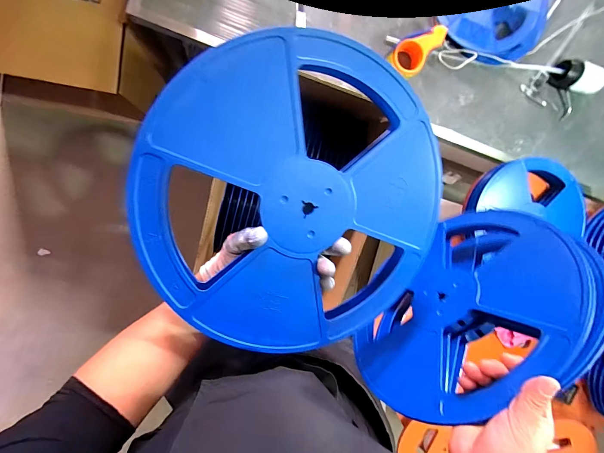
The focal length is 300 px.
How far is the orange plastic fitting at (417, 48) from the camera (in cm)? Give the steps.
Endpoints: (440, 24), (398, 72)
True span ≈ 17.1 cm
Apparent span = √((440 - 398)² + (72 - 24)²) = 64 px
Depth = focal length · true span / apparent span = 300 · 17.1 / 64 = 80.2 cm
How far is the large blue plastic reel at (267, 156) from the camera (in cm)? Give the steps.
Endpoints: (283, 28), (283, 353)
True span ≈ 33.9 cm
Apparent span = 353 - 28 = 325 px
Depth = focal length · true span / apparent span = 300 · 33.9 / 325 = 31.3 cm
